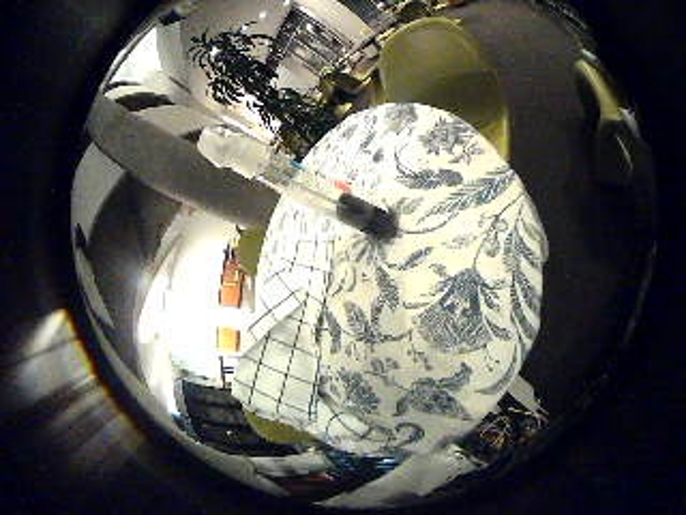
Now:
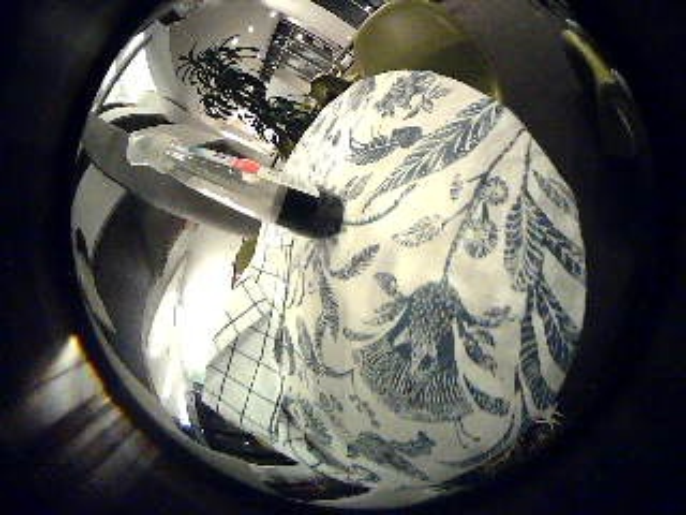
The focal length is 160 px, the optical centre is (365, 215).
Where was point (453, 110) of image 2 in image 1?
[484, 169]
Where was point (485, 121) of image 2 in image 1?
[502, 183]
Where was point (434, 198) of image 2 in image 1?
[469, 224]
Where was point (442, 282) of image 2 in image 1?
[472, 268]
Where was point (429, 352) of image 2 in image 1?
[465, 306]
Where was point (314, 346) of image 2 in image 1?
[370, 321]
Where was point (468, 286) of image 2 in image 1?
[485, 270]
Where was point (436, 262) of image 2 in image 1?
[469, 258]
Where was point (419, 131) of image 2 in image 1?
[459, 176]
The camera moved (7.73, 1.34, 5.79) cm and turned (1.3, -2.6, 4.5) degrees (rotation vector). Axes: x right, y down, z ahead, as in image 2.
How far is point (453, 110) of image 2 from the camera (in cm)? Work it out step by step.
Same point in image 1: (484, 169)
Lens distortion: too large to triangulate
Estimated depth ≈ 9.3 cm
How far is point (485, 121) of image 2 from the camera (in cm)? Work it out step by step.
Same point in image 1: (502, 183)
Lens distortion: too large to triangulate
Estimated depth ≈ 7.3 cm
